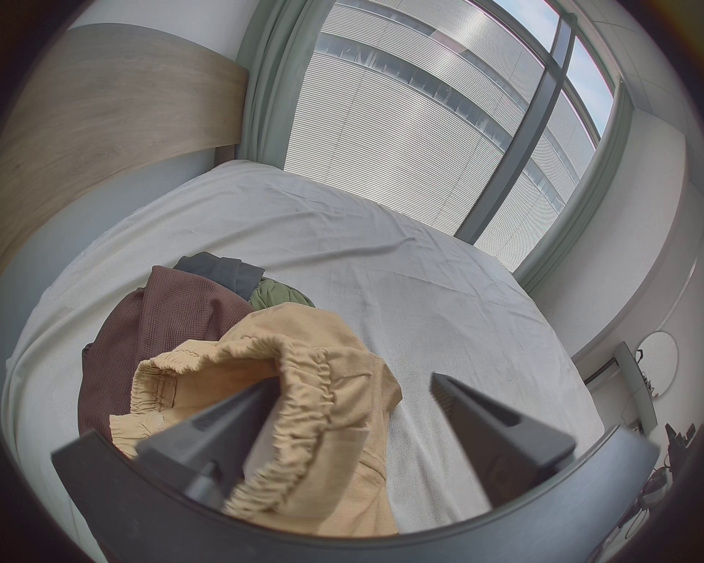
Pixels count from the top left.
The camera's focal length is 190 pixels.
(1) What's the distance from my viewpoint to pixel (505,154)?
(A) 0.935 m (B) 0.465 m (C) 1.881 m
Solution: A
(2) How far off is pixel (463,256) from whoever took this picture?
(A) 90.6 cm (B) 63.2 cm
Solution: A
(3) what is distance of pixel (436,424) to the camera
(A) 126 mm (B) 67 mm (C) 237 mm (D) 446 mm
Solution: C
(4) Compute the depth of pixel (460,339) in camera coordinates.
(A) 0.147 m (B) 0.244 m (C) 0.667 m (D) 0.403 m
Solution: D
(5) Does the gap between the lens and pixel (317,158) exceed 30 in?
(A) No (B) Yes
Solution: B
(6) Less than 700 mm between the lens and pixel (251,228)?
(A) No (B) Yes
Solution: B
